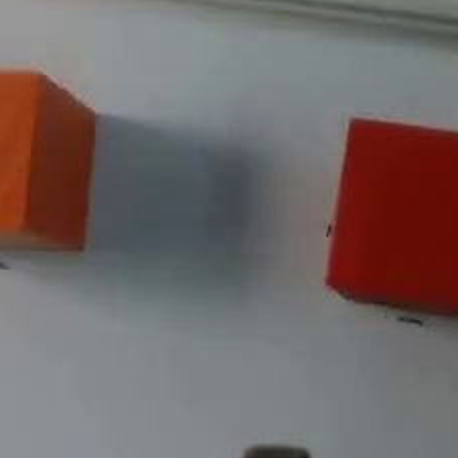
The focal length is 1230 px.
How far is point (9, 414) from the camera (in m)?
0.407
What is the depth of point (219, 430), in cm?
39.5
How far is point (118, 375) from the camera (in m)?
0.404
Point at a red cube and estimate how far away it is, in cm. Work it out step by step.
Location: (428, 193)
Endpoints: (412, 309), (436, 131)
Size in the image = sqrt((436 - 412)^2 + (309 - 131)^2) = 180 px
Real size: about 5.2 cm
Distance = focal length * real size / size in the image = 1230 * 5.2 / 180 = 35.5 cm
